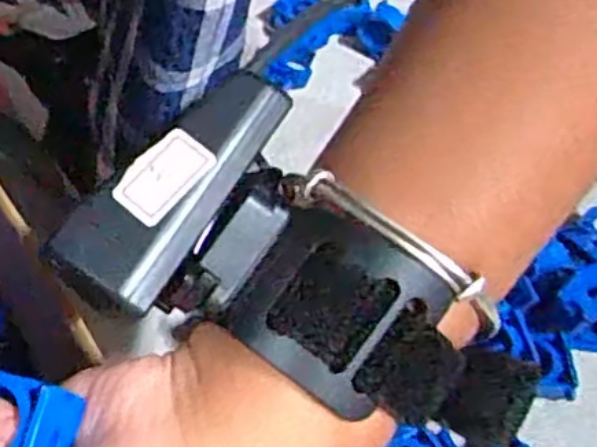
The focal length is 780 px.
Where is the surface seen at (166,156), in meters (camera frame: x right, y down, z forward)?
(-0.033, -0.017, 0.192)

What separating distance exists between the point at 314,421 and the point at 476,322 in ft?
0.14

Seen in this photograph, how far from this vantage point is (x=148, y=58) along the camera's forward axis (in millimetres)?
205

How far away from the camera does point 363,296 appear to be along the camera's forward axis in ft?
0.56

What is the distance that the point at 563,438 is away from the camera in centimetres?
38.6

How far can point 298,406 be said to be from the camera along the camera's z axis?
17.2 cm

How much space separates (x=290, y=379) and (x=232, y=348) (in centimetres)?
1.7

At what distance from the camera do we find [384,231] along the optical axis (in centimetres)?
17.8

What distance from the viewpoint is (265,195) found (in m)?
0.20

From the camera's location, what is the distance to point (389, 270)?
17.4 cm

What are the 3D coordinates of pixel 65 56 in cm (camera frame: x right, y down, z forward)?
(-10.5, -7.6, 33.9)

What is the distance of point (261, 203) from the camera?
193mm

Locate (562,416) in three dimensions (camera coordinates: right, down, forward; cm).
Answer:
(11.0, 8.6, 39.2)

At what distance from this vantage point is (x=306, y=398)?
0.565 ft
